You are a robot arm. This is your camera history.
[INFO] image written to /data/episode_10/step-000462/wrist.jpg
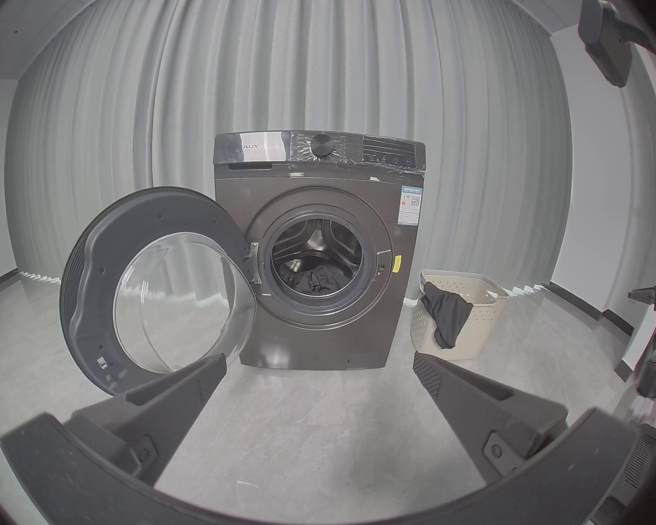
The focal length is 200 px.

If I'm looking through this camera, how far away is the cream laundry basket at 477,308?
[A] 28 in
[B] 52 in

[A]

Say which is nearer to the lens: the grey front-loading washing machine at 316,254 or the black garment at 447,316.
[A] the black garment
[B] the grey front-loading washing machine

[A]

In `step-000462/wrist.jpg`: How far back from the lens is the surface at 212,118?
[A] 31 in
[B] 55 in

[A]

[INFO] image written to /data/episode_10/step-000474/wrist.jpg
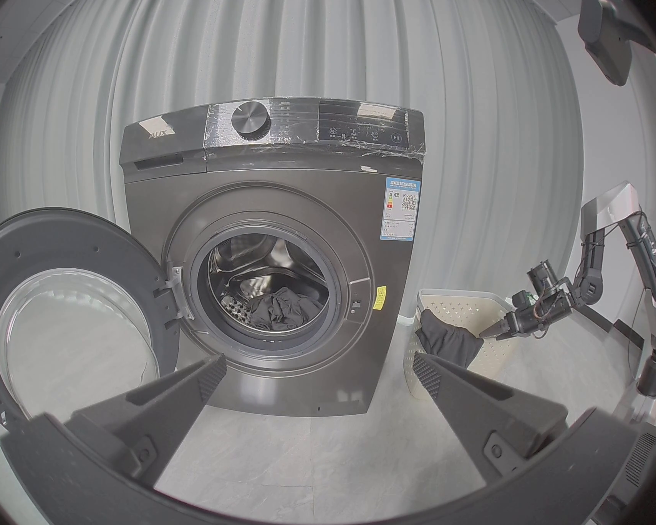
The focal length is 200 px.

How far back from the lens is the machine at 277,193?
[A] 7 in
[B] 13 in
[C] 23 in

[B]

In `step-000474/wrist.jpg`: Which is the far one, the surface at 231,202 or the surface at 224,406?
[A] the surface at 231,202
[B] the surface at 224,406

[B]

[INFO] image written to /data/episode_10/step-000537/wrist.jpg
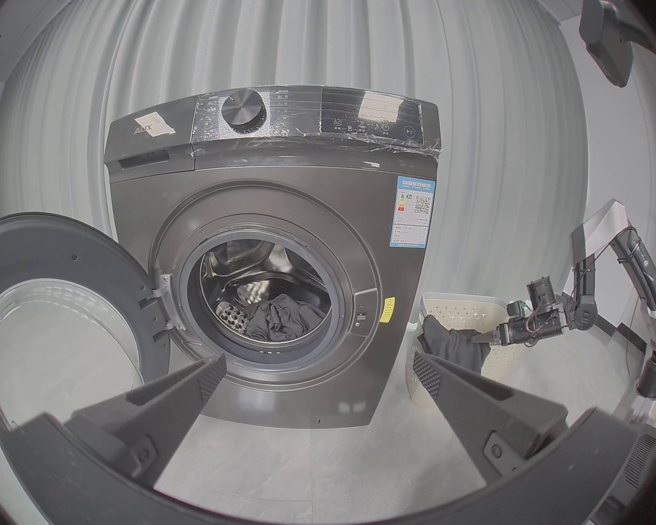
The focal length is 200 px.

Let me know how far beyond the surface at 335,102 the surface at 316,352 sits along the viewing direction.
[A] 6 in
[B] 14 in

[A]

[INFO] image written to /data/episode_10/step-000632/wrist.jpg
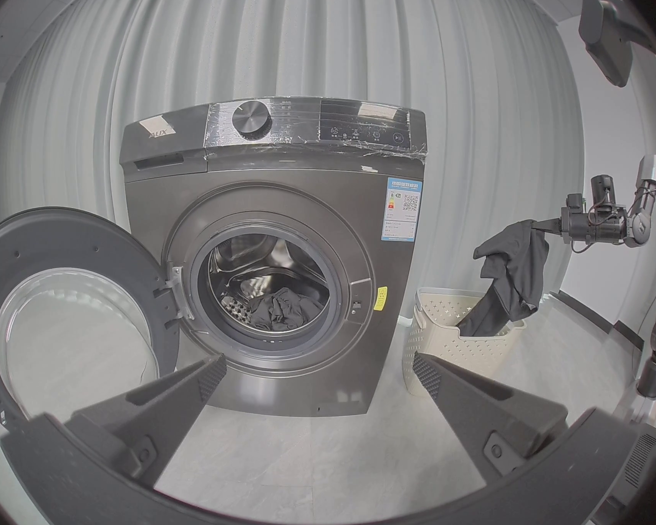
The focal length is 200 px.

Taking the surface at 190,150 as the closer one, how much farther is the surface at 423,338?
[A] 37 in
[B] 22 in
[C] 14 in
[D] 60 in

[C]

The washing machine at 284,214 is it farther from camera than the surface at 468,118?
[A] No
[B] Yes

[A]

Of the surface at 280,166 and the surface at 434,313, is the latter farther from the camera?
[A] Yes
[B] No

[A]

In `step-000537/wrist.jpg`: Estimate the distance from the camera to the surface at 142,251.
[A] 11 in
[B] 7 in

[A]

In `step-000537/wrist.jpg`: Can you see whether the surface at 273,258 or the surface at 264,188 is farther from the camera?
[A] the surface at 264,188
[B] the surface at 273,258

[B]

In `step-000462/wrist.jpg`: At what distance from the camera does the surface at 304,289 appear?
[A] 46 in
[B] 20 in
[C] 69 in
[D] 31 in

[D]

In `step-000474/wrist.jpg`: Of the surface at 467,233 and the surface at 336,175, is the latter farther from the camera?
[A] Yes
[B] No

[B]

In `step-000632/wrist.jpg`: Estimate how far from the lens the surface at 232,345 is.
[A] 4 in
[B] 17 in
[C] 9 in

[B]

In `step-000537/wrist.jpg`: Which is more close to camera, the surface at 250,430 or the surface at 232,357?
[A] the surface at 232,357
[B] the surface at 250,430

[A]

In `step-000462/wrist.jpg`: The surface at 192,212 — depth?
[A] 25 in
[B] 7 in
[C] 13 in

[C]

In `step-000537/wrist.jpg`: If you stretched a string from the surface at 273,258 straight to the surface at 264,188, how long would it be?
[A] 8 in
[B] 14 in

[B]

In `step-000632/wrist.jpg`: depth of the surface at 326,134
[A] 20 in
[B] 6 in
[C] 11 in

[C]

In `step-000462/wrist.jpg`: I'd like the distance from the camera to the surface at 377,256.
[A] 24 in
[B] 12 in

[A]

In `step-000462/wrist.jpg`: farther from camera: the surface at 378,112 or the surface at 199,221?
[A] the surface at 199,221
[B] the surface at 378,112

[B]

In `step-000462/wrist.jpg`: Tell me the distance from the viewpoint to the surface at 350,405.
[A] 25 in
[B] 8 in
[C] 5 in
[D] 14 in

[A]

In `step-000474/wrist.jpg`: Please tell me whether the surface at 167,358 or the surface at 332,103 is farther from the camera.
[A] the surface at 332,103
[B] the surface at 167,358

[B]

